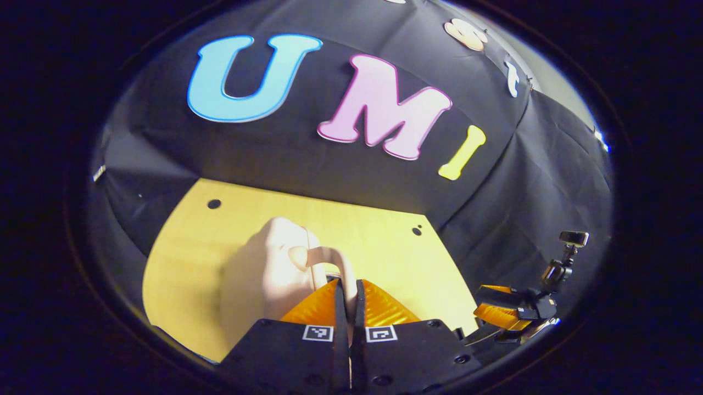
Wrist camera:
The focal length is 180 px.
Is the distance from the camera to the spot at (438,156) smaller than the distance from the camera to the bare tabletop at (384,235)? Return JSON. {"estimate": true}
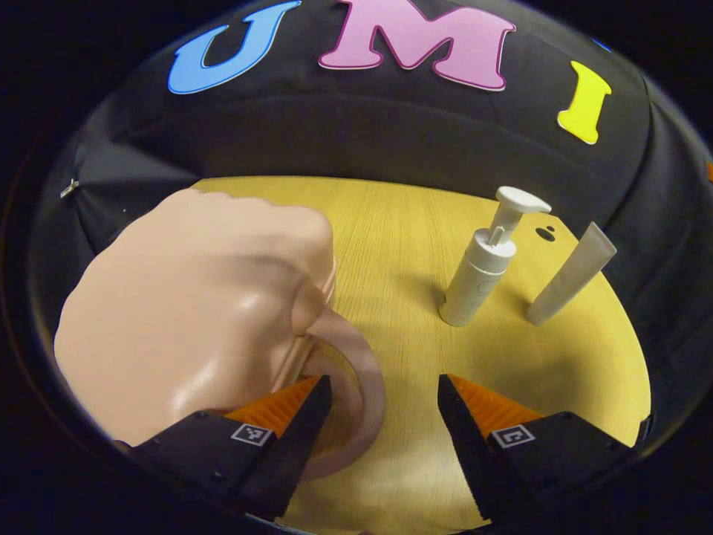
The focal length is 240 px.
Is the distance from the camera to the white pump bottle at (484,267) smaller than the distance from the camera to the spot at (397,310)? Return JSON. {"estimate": true}
